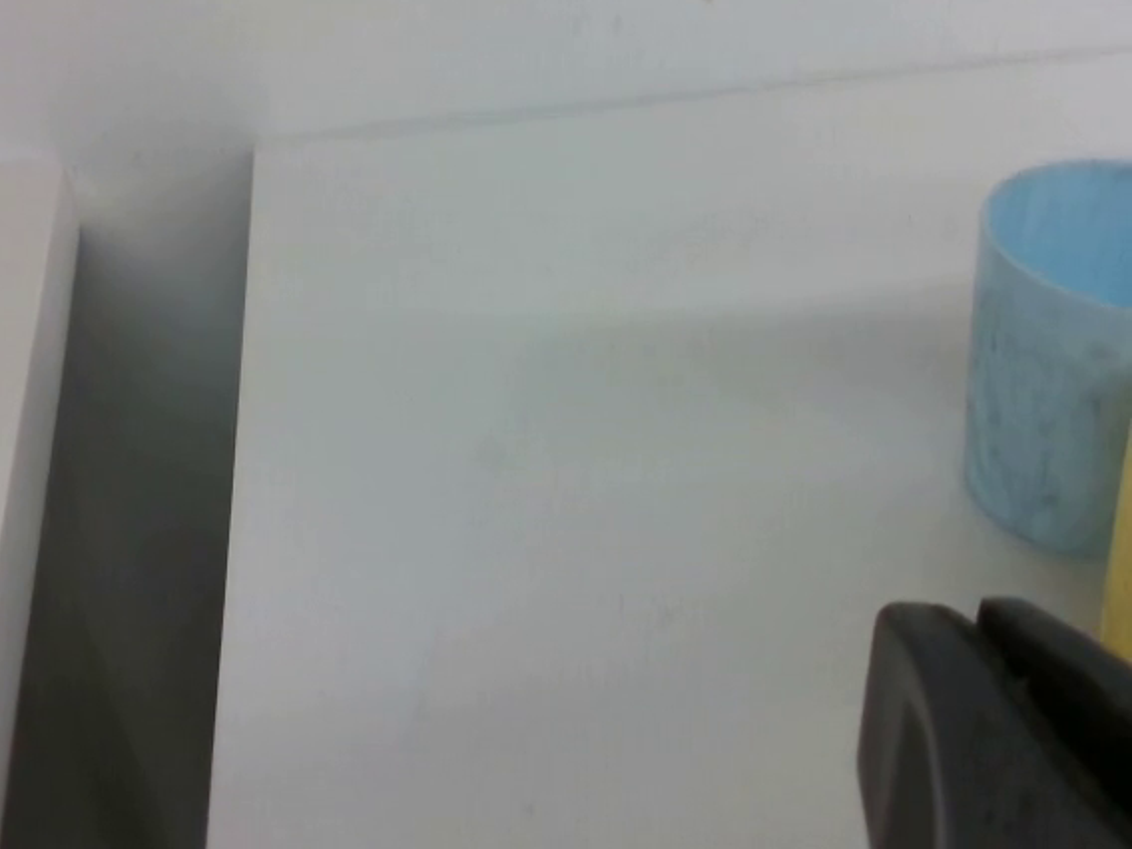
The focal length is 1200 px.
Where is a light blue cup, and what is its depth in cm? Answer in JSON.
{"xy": [1063, 353], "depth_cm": 30.0}
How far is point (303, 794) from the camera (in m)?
0.30
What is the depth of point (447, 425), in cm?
40.5
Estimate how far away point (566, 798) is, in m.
0.29
